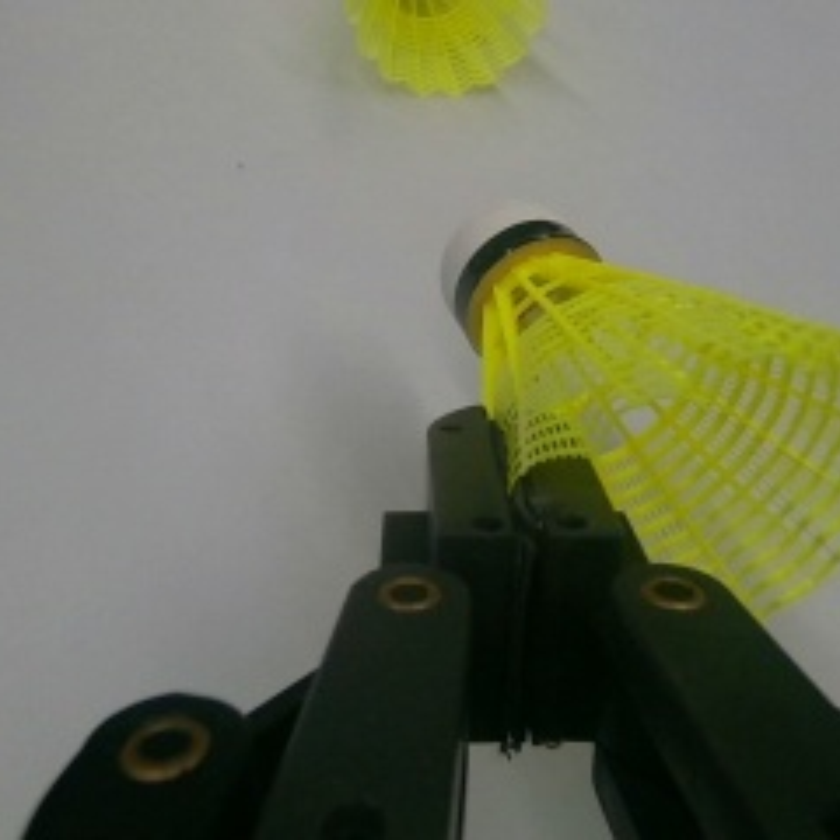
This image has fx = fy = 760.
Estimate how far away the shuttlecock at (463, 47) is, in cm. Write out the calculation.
Real size: about 5.6 cm
Opposite edges: (358, 47), (526, 47)
Size in the image = 526 - 358 = 168 px
Depth = focal length * real size / size in the image = 760 * 5.6 / 168 = 25.3 cm
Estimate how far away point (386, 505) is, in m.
0.165
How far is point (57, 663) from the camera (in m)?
0.139
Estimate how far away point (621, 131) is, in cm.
25.2
